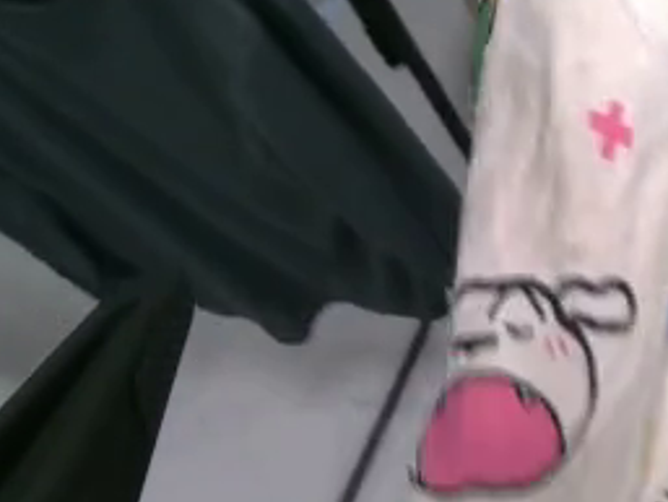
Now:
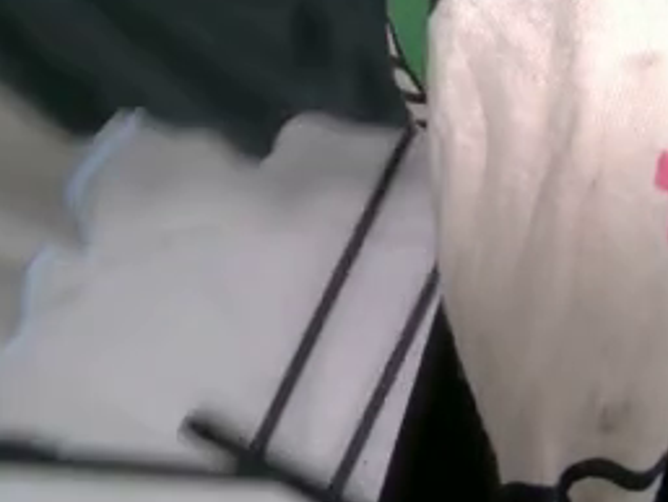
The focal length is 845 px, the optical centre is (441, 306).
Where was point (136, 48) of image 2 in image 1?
[190, 250]
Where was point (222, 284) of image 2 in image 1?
[257, 460]
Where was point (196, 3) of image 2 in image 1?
[246, 212]
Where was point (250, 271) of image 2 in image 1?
[284, 446]
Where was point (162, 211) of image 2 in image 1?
[200, 391]
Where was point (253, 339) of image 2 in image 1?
out of view
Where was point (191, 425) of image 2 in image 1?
out of view
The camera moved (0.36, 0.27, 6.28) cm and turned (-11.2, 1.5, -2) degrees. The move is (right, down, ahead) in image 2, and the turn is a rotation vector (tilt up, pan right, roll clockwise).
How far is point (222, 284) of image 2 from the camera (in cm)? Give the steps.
Same point in image 1: (257, 460)
Lens distortion: small
Without the rotation = (257, 460) rotated by (11.2, -1.5, 2) degrees = (234, 287)
Parallax in x = 234 − 222 = 12 px
Pixels from centre = 234 − 441 = -207 px
Depth = (focal length × move right − pixels from centre × move ahead) / parallax = (845 × 0.36 − (-207) × 6.28) / 12 = (304.2 − (-1299.96)) / 12 = 1604.16 / 12 = 133.7 cm
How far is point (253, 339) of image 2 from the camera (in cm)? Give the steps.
Same point in image 1: out of view, so can't triangulate
Depth ≈ 131.2 cm
